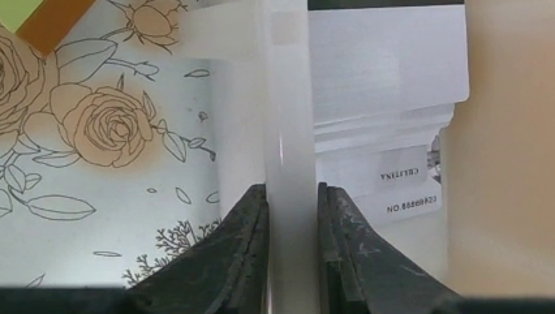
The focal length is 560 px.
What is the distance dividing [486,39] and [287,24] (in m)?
0.113

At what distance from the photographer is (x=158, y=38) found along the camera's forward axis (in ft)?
0.623

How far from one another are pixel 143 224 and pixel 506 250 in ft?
0.448

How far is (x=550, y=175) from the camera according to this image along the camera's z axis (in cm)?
19.1

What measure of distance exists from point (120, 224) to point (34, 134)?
41 millimetres

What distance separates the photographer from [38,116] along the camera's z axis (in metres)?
0.181

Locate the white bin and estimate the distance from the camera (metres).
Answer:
[546,97], 0.187 metres

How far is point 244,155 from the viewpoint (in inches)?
7.26

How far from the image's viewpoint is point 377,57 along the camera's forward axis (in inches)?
7.40

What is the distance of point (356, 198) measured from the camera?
0.712 ft

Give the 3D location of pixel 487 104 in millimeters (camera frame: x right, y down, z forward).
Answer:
(81, -20, 211)

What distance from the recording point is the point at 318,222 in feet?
0.425

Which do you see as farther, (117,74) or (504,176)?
(504,176)

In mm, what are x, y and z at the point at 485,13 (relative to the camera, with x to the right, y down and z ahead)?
(78, -54, 203)

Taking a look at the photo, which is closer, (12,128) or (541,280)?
(12,128)

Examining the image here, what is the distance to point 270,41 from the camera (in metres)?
0.122
